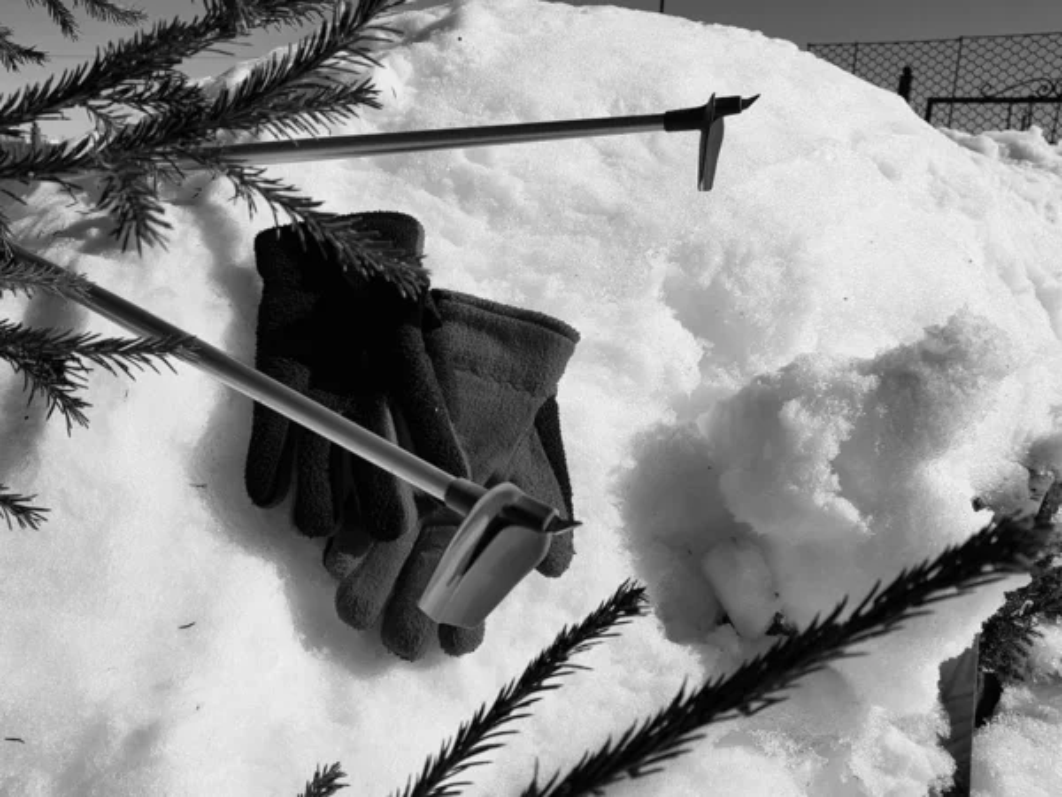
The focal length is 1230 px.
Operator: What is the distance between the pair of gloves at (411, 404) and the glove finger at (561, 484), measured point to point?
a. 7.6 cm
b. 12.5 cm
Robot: b.
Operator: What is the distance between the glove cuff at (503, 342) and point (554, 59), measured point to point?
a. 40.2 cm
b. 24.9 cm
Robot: a.
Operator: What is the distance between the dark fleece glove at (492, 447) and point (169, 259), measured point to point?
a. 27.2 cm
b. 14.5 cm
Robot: a.
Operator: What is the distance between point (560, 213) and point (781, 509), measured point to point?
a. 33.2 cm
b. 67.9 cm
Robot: a.
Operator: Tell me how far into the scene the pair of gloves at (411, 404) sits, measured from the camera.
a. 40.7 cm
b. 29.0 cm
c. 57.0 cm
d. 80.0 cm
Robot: d.
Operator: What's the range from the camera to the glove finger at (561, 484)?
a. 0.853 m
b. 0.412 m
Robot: a.
